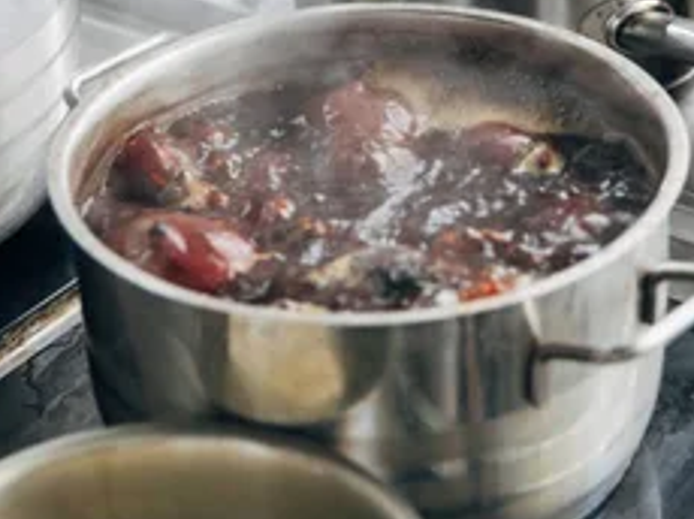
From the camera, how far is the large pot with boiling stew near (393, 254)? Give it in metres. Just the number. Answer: 1.32
